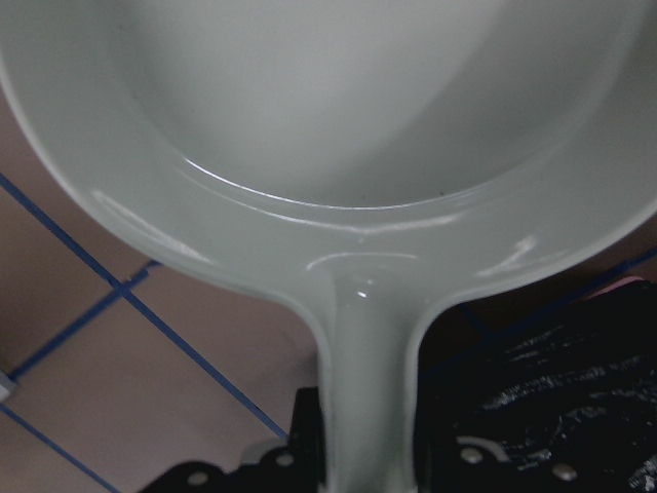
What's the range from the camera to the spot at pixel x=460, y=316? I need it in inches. 16.5
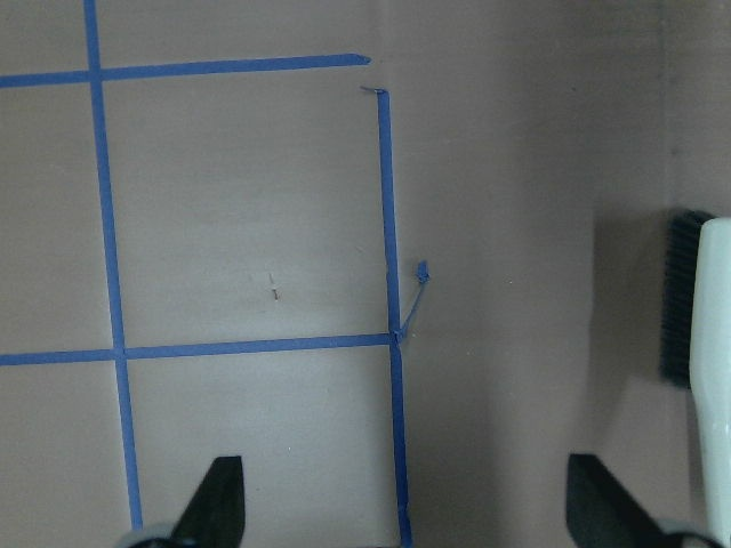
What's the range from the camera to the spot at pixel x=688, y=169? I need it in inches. 17.8
